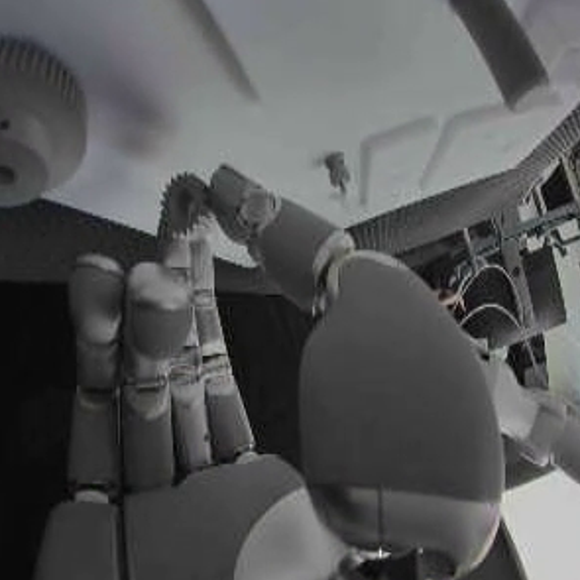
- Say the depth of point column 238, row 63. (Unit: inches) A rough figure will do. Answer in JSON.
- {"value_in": 3}
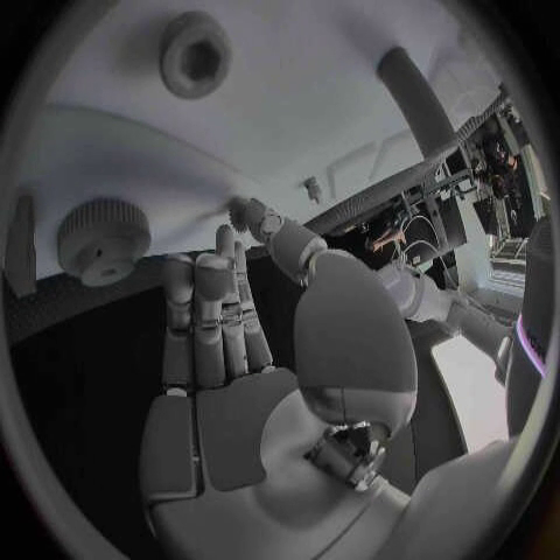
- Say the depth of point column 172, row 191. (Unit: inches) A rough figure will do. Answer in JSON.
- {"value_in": 3}
